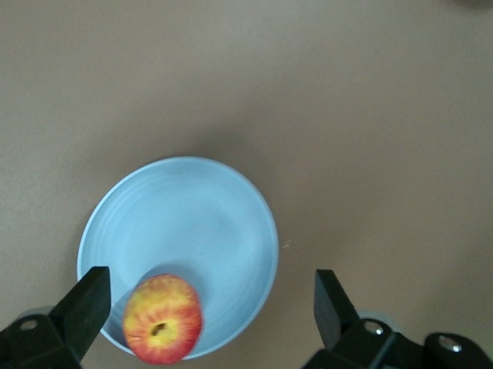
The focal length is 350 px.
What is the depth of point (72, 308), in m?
0.115
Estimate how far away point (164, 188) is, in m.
0.354
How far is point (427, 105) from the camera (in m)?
0.494
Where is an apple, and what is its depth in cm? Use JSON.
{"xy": [162, 322], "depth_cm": 30.3}
